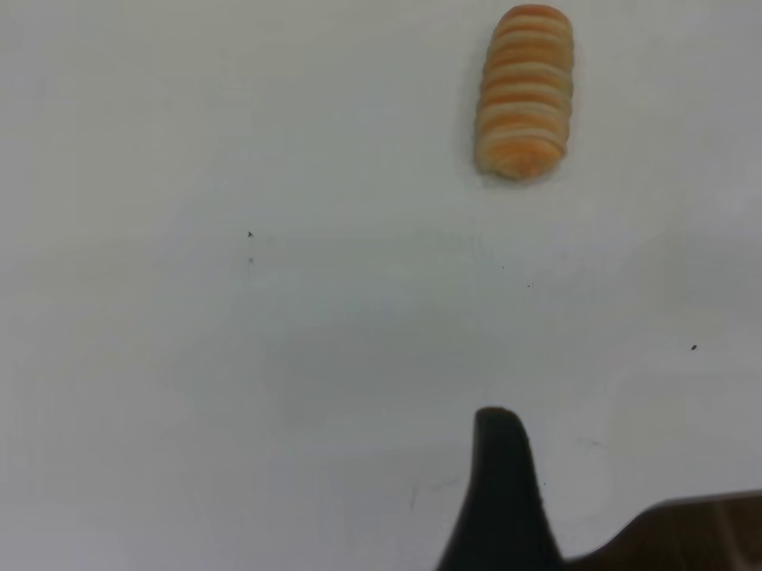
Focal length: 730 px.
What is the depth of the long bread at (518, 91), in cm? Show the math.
Physical size ~ 6.4 cm
Opposite edges: (480, 86), (571, 99)
Size in pixels = sqrt((571 - 480)**2 + (99 - 86)**2) = 92 px
Depth = focal length * physical size / size in pixels = 730 * 6.4 / 92 = 50.8 cm
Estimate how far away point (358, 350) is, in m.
0.462
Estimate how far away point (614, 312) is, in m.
0.466
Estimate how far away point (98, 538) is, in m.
0.418
